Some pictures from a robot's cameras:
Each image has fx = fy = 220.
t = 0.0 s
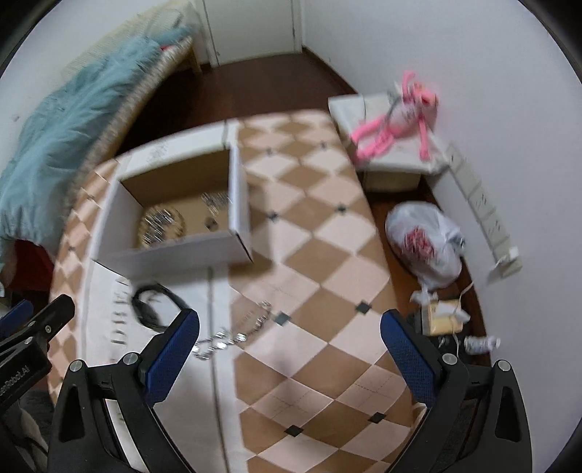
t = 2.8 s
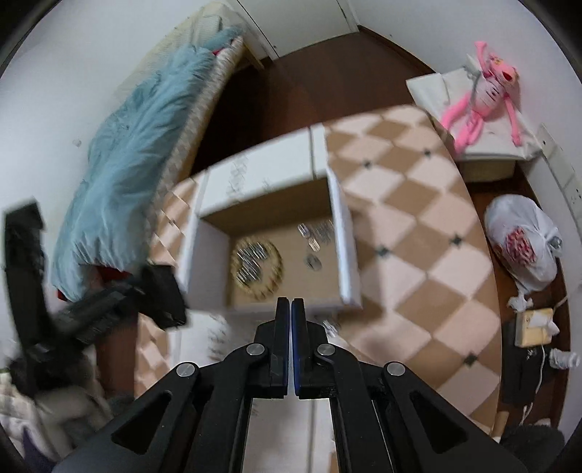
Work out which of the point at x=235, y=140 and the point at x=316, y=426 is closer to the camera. point at x=316, y=426
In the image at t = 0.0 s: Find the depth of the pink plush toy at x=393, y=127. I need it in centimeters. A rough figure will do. 65
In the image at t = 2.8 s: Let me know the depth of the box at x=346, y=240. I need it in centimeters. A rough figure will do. 18
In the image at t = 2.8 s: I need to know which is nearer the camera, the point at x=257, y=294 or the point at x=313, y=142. point at x=257, y=294
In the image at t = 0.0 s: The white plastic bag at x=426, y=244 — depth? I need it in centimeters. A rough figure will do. 52
